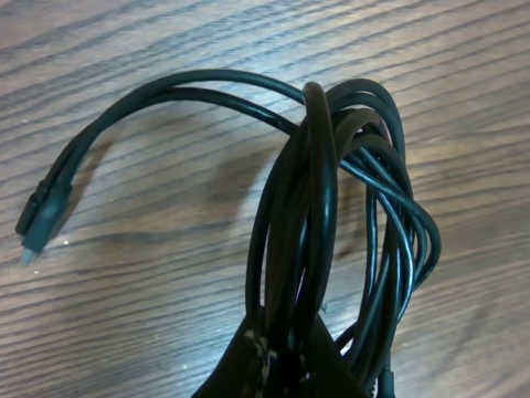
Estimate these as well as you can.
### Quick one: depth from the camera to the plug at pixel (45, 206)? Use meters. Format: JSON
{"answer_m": 0.165}

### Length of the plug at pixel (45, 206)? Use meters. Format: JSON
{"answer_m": 0.041}

